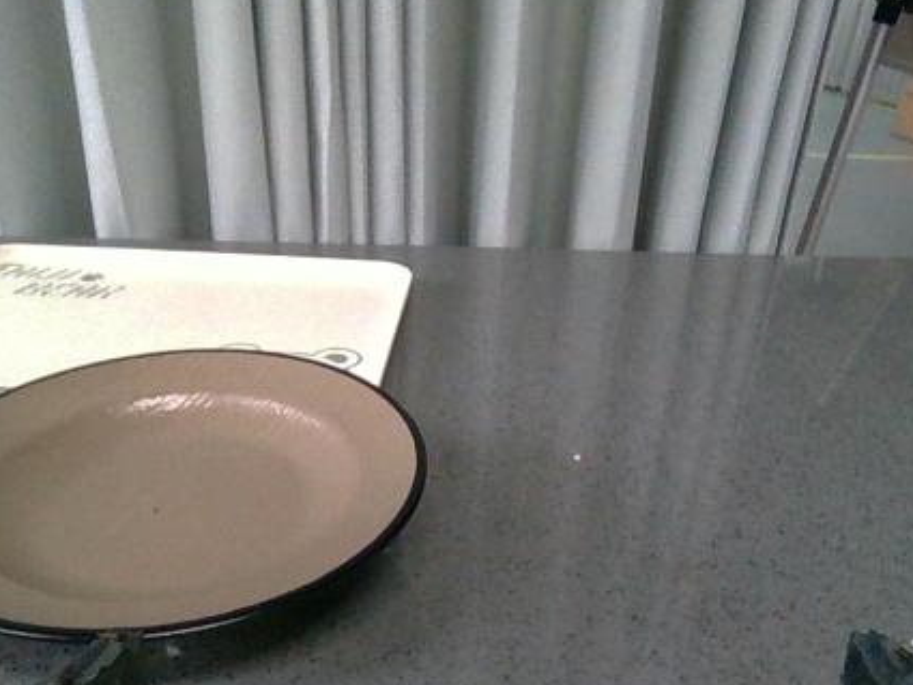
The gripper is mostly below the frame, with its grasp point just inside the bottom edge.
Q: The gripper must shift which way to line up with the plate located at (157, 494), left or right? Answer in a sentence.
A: To reach the plate located at (157, 494), the hand has to go left.
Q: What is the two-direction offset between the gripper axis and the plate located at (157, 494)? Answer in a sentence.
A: In the gripper frame, pointing the fingers straight at the plate located at (157, 494) calls for a shift of 126 mm left and 143 mm down.
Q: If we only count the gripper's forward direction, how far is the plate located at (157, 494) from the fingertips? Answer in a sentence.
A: Along the gripper's pointing direction, the plate located at (157, 494) lies ahead of the fingertips by 262 mm.
